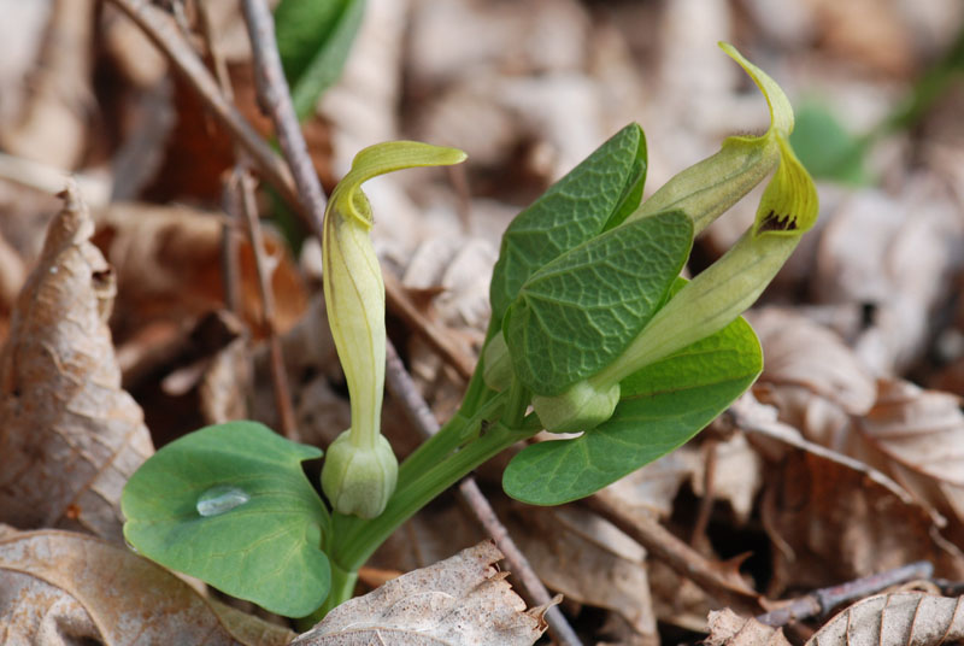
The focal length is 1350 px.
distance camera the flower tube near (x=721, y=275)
Around 15.2 centimeters.
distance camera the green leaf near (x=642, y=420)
Around 16.3 centimeters.
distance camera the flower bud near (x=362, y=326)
Around 16.5 centimeters.
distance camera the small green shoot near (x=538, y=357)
Around 15.7 centimeters.
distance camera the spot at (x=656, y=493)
Around 21.5 centimeters.
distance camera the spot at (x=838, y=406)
Around 24.1 centimeters.
